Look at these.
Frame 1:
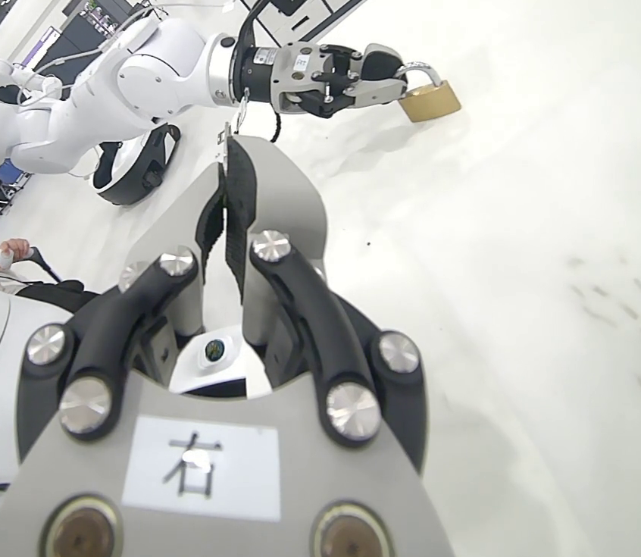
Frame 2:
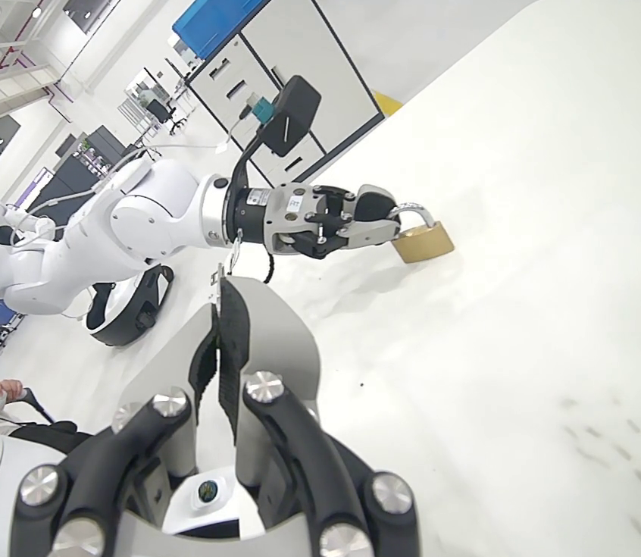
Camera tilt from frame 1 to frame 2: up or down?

up

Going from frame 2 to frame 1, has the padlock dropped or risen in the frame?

risen

